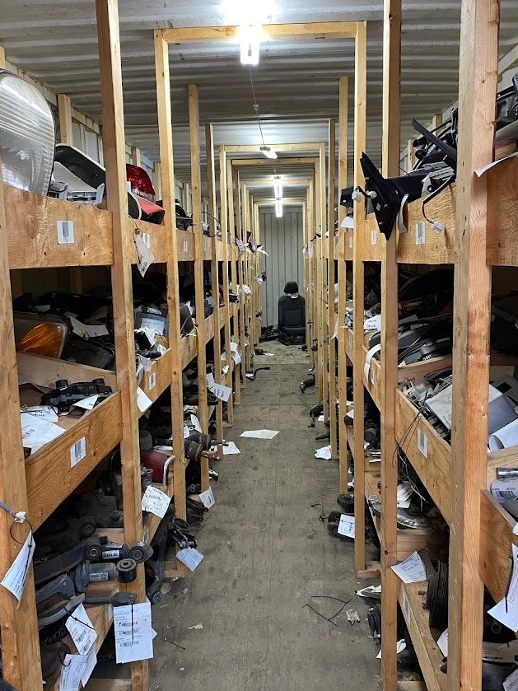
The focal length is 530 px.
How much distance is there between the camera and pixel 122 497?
7.10 feet

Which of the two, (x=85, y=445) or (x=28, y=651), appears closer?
(x=28, y=651)

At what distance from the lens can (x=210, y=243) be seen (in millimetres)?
4171

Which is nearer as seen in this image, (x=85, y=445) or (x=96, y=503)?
(x=85, y=445)

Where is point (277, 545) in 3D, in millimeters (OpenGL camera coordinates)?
(112, -1236, -3273)

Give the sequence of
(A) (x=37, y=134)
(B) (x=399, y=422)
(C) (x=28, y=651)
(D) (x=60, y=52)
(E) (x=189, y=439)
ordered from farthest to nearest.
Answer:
(E) (x=189, y=439) → (D) (x=60, y=52) → (B) (x=399, y=422) → (A) (x=37, y=134) → (C) (x=28, y=651)

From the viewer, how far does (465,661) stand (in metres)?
1.11

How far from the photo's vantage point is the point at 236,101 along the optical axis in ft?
12.5

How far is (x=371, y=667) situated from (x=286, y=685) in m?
0.38

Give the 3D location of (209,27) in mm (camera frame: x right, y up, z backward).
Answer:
(-245, 1575, -2588)

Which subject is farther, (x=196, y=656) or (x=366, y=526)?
(x=366, y=526)

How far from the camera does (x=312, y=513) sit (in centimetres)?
366

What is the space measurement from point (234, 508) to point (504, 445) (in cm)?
282

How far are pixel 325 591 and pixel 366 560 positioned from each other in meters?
0.37

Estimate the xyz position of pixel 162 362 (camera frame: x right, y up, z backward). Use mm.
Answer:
(-473, -85, -2588)

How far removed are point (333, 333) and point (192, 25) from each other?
262cm

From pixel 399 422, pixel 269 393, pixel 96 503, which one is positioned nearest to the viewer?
pixel 399 422

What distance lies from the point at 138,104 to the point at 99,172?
1840mm

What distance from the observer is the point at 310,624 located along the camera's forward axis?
2562mm

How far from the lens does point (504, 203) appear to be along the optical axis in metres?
0.94

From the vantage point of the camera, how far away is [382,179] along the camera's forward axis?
5.25ft

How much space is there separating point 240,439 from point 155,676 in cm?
300

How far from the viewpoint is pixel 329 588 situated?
112 inches
